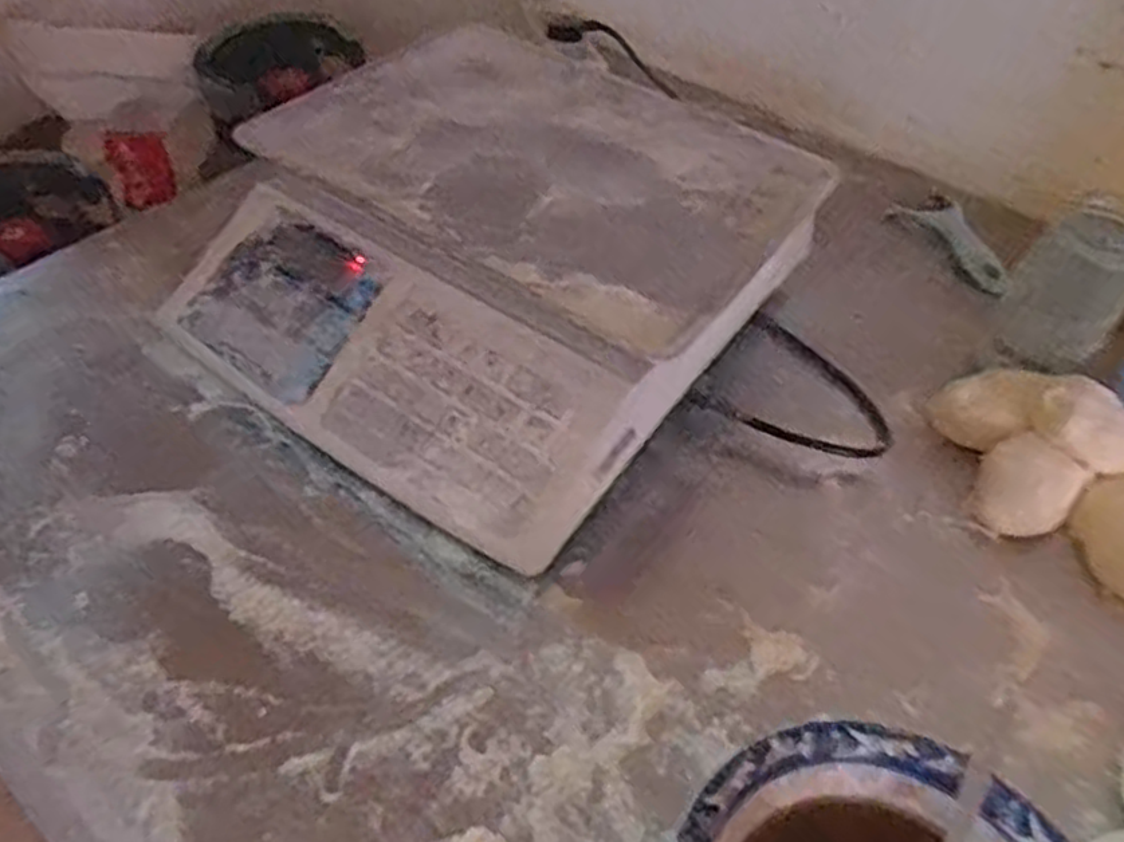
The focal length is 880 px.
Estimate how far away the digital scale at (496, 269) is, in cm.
60.1
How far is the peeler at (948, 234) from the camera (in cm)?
71.4
